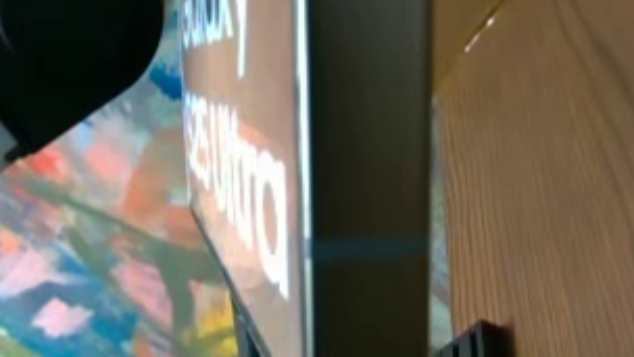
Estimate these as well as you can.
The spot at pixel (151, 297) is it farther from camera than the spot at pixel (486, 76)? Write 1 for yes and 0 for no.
1
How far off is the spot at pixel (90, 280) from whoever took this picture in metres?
Maybe 1.116 meters.
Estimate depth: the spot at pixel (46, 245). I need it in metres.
1.064 meters, roughly.
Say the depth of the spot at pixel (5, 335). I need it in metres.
The spot at pixel (5, 335) sits about 1.256 meters away.
